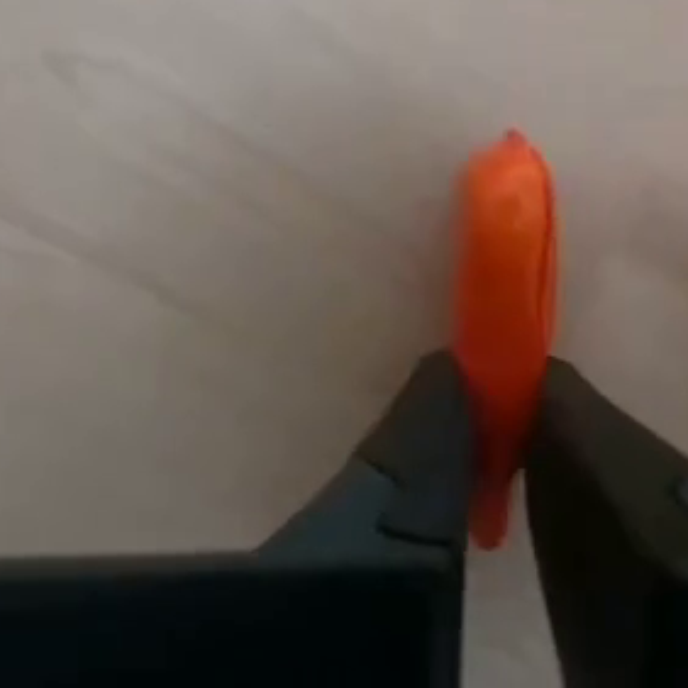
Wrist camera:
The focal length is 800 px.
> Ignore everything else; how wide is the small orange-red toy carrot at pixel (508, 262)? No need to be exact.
Best guess: 12mm.
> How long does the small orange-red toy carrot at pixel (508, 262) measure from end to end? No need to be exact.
Somewhere around 52mm.
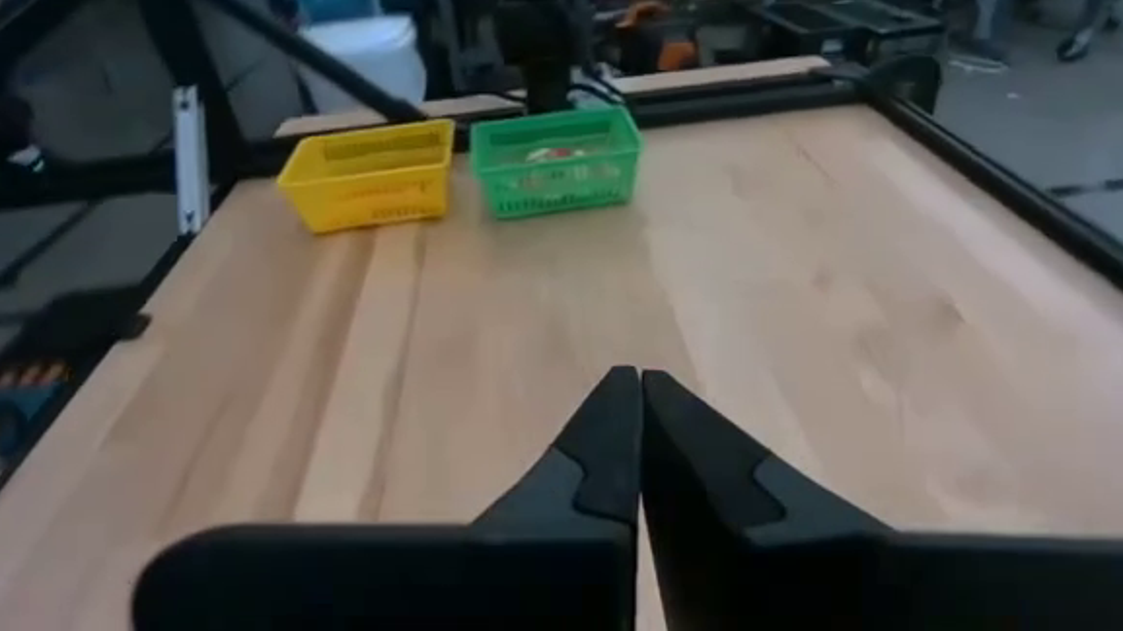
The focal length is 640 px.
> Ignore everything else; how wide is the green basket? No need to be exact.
Best guess: 139mm.
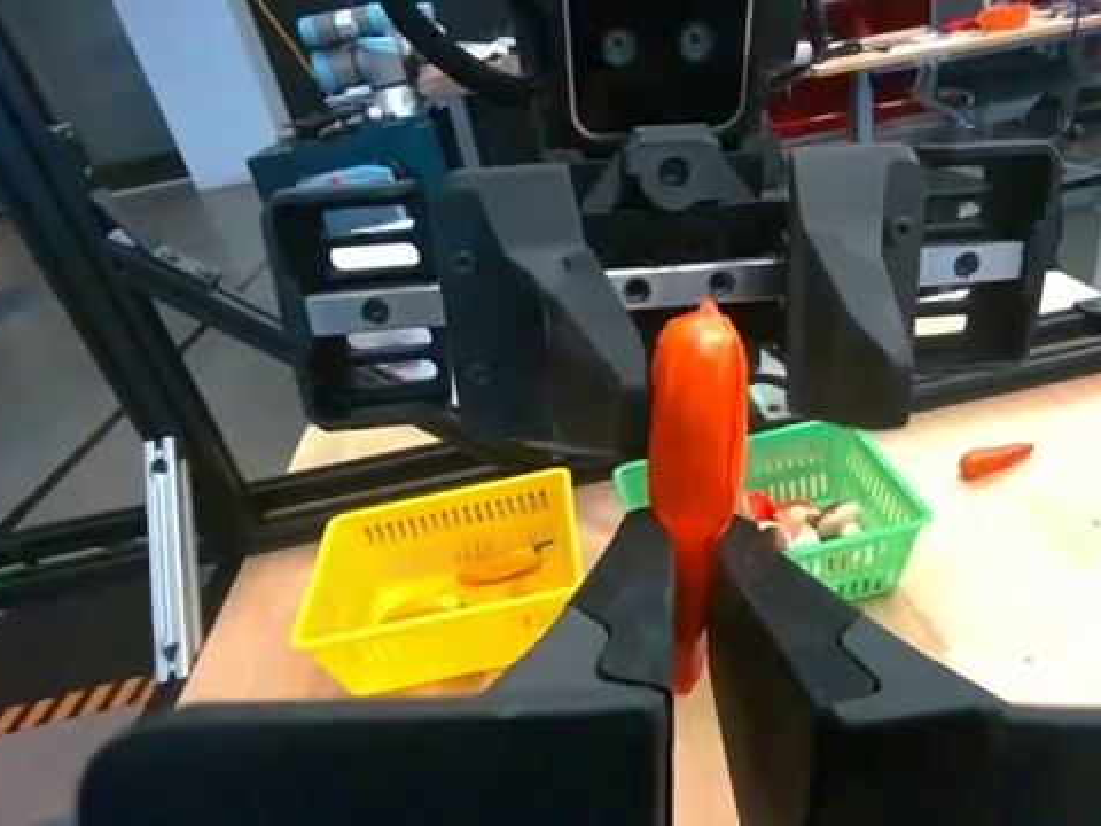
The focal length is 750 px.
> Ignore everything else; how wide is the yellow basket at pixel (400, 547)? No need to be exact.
Best guess: 161mm.
